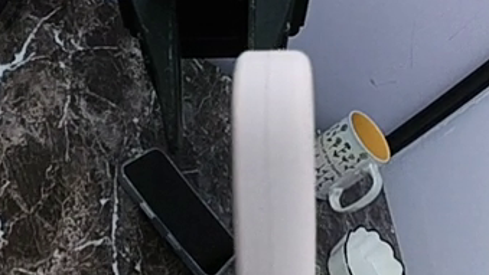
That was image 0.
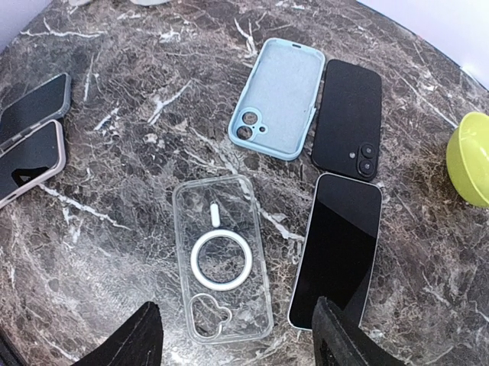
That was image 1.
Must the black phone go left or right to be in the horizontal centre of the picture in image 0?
right
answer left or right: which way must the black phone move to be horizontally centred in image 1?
left
